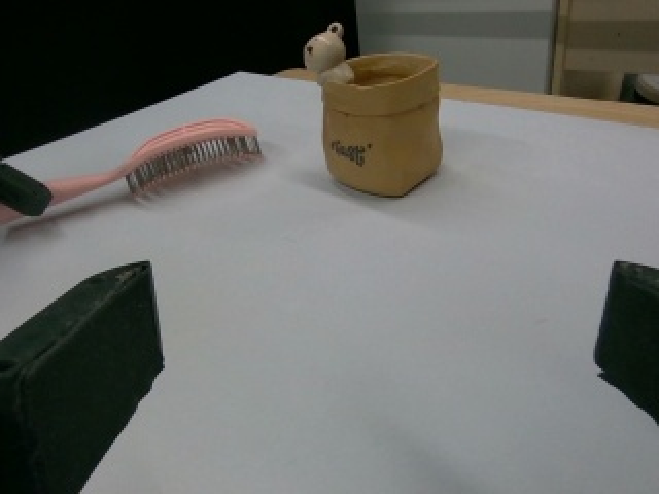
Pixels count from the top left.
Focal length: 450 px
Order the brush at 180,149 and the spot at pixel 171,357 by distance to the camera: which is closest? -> spot at pixel 171,357
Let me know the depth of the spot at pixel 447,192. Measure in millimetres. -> 297
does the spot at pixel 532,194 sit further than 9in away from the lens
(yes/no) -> yes
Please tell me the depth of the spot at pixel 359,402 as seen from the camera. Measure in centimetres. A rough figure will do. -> 18
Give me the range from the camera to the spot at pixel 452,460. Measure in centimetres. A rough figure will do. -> 15
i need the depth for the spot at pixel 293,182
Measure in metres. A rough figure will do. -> 0.35
